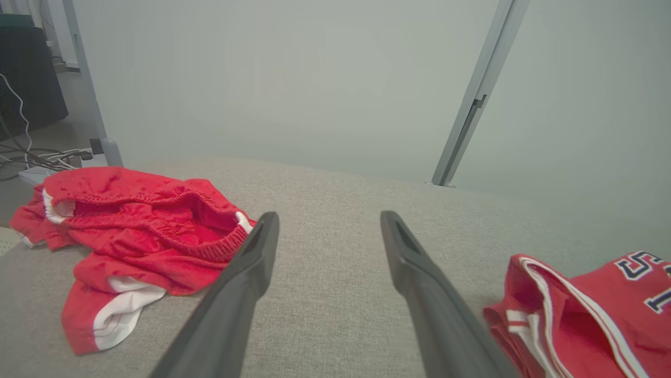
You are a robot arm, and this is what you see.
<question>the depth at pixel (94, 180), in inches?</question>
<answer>approximately 10.9 inches</answer>
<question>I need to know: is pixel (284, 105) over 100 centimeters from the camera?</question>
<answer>no</answer>
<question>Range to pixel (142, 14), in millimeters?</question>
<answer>approximately 586 millimeters</answer>
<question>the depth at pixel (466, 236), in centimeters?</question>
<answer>approximately 32.9 centimeters</answer>
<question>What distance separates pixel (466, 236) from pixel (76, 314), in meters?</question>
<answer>approximately 0.382 meters</answer>
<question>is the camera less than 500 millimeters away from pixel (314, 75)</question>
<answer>no</answer>
